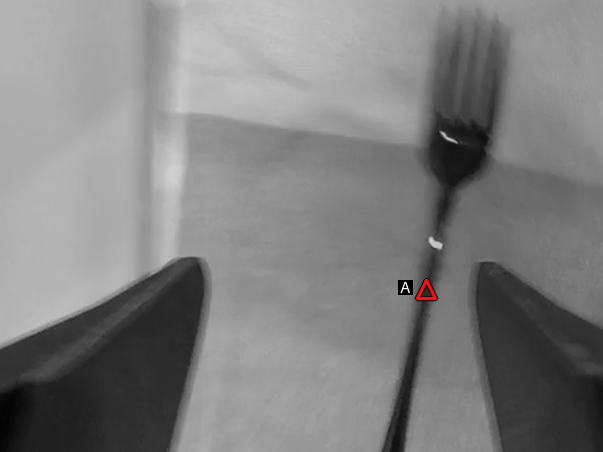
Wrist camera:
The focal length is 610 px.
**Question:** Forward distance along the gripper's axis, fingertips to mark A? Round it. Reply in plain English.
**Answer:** Close to 4 cm.

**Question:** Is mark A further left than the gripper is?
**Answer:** No.

